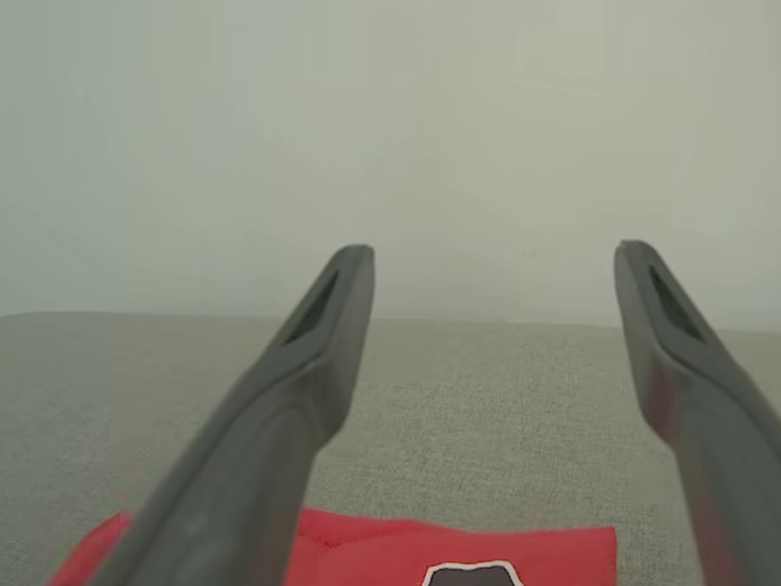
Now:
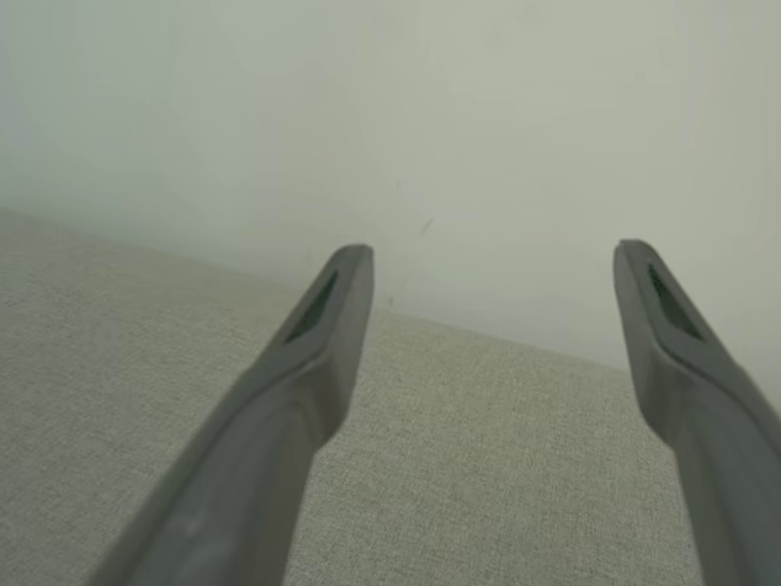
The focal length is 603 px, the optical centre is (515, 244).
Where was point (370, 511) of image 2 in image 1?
[570, 464]
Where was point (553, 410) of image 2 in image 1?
hidden
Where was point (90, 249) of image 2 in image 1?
[260, 320]
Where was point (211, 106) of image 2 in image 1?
[317, 186]
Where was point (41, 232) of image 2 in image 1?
[216, 316]
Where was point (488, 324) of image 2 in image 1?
[598, 324]
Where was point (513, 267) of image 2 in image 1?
[610, 266]
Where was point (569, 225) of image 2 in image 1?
[654, 216]
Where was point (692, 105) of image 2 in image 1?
[743, 80]
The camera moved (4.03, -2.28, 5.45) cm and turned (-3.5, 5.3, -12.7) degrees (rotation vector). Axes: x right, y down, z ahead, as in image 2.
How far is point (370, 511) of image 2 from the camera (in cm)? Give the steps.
In image 1: (570, 464)
Lens distortion: small
Corrected for the turn = (570, 464) rotated by (3.5, -5.3, 12.7) degrees = (469, 424)
Shift in x = 469 - 370 = 99 px
Pixels from centre = 469 - 515 = -46 px
Depth = (focal length · move right - pixels from centre · move ahead) / shift = (603 · 4.03 - (-46) · 5.45) / 99 = (2430.09 - (-250.7)) / 99 = 2680.79 / 99 = 27.1 cm
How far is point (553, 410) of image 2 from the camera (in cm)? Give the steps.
In image 1: hidden, so can't triangulate
Depth by eye ≈ 36.0 cm
